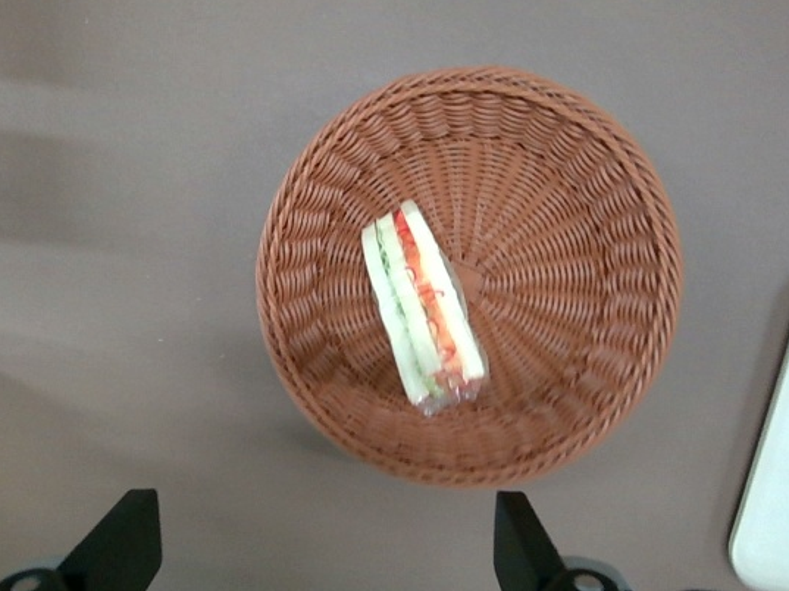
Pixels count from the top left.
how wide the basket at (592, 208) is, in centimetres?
29.1cm
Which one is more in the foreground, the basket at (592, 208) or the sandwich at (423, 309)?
the sandwich
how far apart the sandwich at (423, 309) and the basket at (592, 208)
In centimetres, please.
16.5cm
